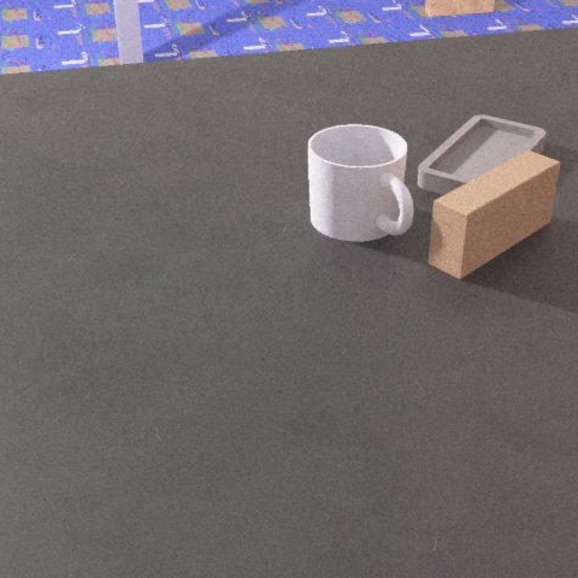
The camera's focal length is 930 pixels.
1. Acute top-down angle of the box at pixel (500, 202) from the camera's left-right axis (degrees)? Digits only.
44
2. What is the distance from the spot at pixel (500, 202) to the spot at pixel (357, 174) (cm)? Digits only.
10.4
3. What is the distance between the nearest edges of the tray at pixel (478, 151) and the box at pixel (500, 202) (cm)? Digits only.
2.0
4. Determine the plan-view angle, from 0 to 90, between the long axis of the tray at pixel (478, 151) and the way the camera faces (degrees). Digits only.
32
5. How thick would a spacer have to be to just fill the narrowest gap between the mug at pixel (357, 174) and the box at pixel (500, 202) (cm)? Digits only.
1.5
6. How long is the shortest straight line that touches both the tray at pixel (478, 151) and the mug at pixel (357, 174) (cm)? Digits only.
4.2
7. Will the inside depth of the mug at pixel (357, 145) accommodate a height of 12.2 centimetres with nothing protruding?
nope
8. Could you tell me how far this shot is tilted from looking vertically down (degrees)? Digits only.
56
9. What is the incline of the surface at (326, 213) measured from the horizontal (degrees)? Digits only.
87
